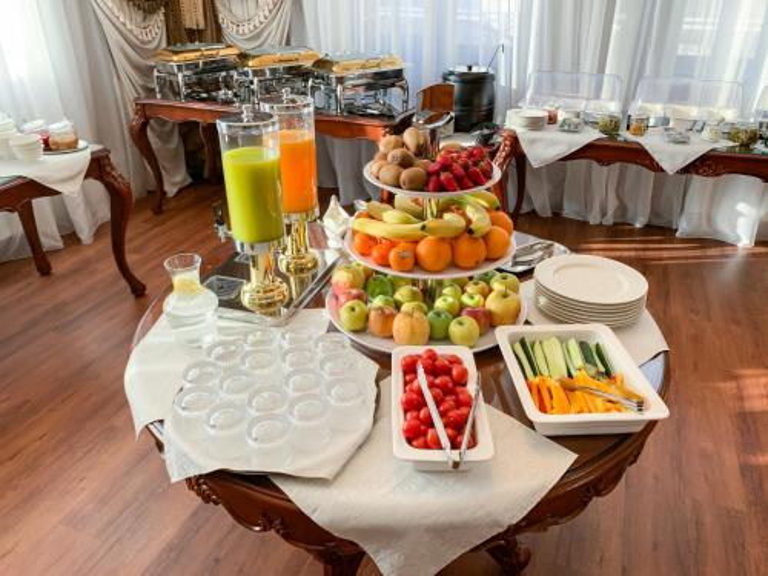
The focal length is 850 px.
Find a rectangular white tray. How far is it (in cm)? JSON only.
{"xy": [582, 420], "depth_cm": 155.0}
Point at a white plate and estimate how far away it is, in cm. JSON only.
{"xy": [390, 343], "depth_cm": 181.0}
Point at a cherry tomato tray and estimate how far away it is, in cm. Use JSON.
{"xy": [400, 417], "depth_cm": 154.4}
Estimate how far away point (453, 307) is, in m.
1.853
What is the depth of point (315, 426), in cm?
154.5
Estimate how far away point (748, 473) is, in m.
2.461
